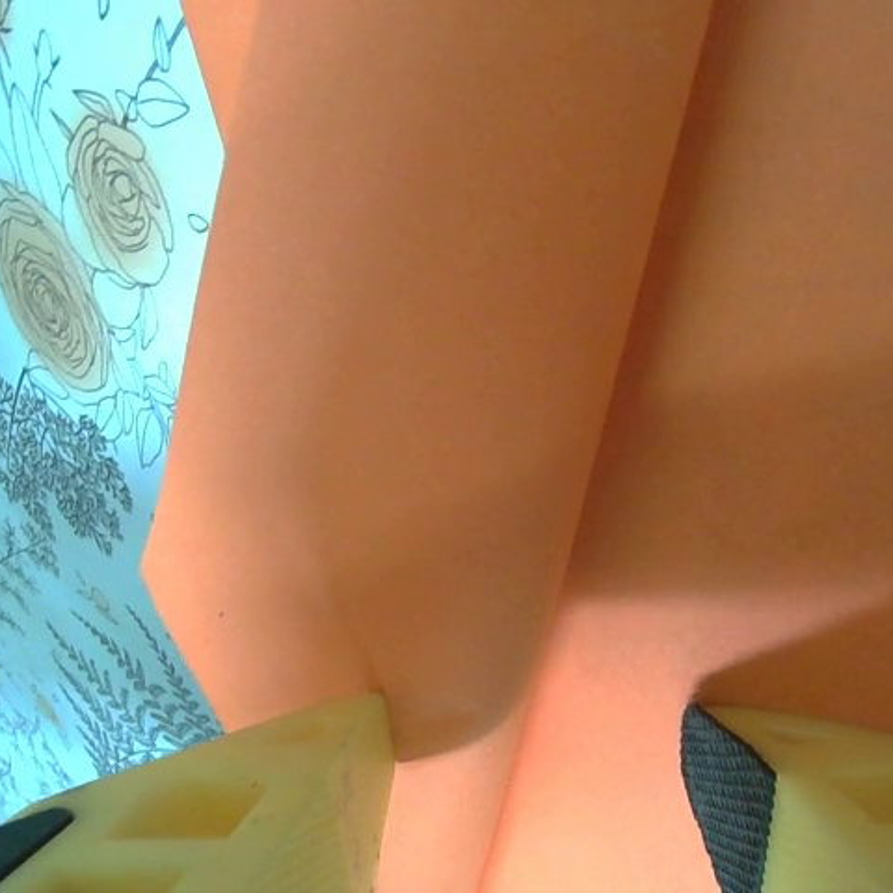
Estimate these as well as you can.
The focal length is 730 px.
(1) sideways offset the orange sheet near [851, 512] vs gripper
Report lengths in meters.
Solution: right by 0.027
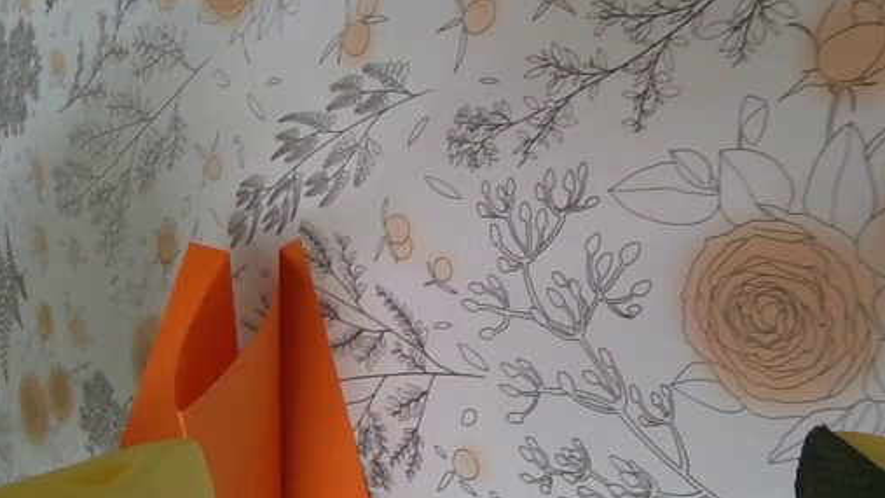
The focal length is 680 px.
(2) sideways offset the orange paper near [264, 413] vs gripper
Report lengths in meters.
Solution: left by 0.076
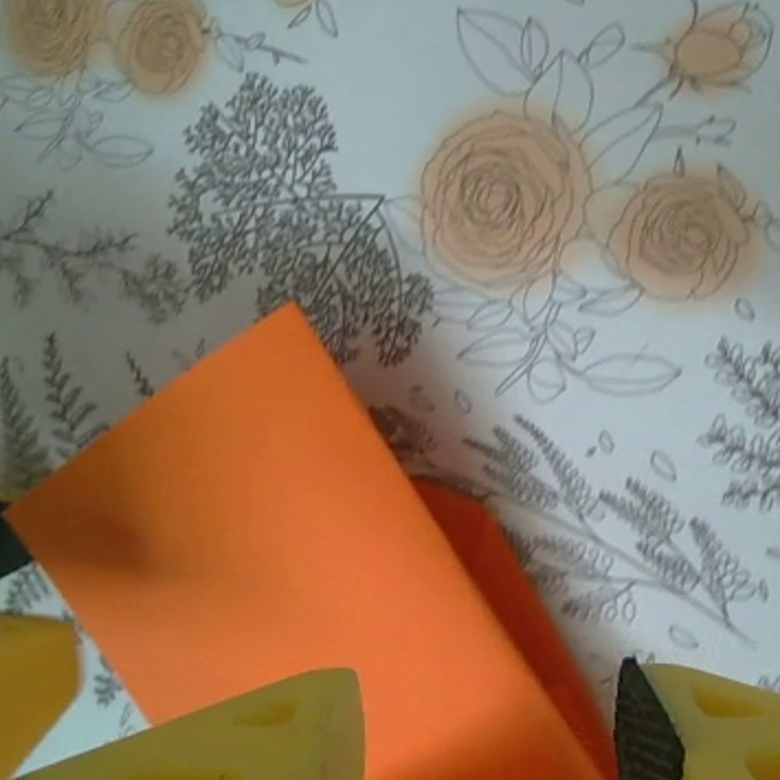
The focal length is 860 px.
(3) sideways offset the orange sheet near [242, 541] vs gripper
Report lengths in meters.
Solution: left by 0.053
